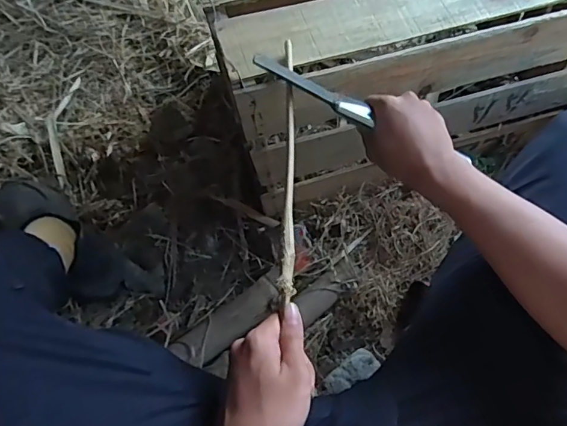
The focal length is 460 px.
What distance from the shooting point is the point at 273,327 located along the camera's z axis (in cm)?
40.6

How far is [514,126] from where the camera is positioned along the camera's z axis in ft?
2.50

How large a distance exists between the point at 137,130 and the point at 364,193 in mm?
465

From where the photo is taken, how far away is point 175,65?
988 millimetres

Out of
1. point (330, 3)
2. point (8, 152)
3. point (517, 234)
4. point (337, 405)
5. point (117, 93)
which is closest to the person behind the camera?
point (517, 234)

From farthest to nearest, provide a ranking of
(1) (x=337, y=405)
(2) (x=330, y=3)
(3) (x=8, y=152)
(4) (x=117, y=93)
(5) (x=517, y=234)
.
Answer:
(4) (x=117, y=93), (3) (x=8, y=152), (2) (x=330, y=3), (1) (x=337, y=405), (5) (x=517, y=234)

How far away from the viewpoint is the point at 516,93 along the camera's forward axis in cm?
64.7

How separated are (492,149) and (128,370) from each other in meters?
0.65

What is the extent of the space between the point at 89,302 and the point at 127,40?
546 millimetres

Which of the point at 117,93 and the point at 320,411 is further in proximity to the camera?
the point at 117,93

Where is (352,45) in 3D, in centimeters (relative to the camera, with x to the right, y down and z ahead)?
(8.1, -19.7, 52.1)

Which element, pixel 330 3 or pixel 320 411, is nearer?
pixel 320 411

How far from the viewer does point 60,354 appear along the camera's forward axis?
1.234 ft

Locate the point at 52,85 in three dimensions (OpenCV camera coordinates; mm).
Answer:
(-447, -255, 979)

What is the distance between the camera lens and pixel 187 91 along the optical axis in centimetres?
95.8

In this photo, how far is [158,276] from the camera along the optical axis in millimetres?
813

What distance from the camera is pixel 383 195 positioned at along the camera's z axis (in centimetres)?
76.6

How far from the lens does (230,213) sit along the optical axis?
0.83 metres

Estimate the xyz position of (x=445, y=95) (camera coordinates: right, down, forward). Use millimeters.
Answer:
(337, -244, 907)

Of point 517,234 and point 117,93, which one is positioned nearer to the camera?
point 517,234

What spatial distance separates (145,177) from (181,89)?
0.20 metres

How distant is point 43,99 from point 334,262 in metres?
0.65

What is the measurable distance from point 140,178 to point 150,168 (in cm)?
2.5
